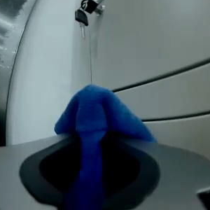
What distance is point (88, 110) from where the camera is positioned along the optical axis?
0.300ft

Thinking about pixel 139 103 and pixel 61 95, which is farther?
pixel 61 95

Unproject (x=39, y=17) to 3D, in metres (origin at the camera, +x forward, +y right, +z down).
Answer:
(0.142, -0.132, -0.172)

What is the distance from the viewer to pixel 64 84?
175mm

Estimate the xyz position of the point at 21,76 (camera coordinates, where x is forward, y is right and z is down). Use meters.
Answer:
(0.128, -0.126, -0.038)

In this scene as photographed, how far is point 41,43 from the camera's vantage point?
147mm

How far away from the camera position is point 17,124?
0.411ft

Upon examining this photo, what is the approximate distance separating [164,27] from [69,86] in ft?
0.539

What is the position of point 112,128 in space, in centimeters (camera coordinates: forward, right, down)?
(9.7, 0.7, 2.1)

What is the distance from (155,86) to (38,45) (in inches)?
7.61

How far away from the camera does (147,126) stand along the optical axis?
85 millimetres

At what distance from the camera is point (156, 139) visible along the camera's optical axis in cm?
8.3

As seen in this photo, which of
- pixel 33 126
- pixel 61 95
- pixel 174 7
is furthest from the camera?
pixel 61 95

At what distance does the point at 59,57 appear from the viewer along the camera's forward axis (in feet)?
0.559

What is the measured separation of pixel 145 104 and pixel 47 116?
0.143m

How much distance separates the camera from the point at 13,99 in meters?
0.119

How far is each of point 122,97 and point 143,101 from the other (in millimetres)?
22

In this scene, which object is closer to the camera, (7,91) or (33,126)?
(7,91)

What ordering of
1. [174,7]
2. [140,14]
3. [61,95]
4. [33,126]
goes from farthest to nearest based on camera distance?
[61,95], [33,126], [140,14], [174,7]

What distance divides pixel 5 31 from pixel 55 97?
0.457ft

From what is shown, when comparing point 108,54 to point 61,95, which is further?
point 61,95

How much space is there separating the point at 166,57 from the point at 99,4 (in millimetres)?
152

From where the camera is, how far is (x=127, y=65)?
9.8 centimetres
